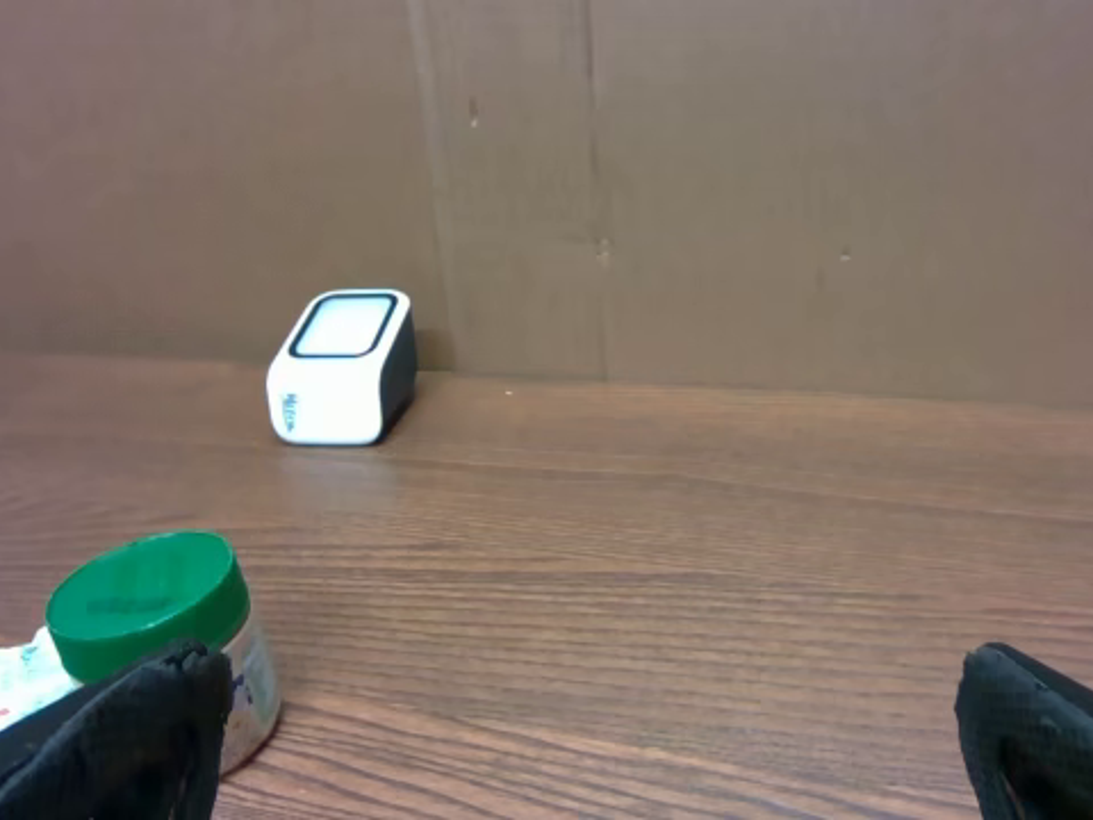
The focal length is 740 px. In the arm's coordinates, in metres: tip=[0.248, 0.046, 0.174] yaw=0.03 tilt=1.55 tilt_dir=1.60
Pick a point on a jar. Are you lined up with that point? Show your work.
Jar: pixel (155, 593)
Where the gripper would land if lowered vertically: below the picture
Error right in the picture ≈ -0.177 m
Error up in the picture ≈ 0.148 m
Picture right, in the arm's axes = (cos(yaw), sin(yaw)) = (cos(0.03), sin(0.03)) = (1.000, 0.030)
Picture up, in the arm's axes = (-sin(yaw), cos(yaw)) = (-0.030, 1.000)
Move = error right * picture right + error up * picture up = -0.177 * (1.000, 0.030) + 0.148 * (-0.030, 1.000) = (-0.181, 0.143) m
New position = tip + move = (0.248, 0.046) + (-0.181, 0.143) = (0.067, 0.189) m
Length of the move = sqrt((-0.181)^2 + 0.143^2) = 0.231 m
Lined up (within 0.02 m)? 0.231 >= 0.02, so no
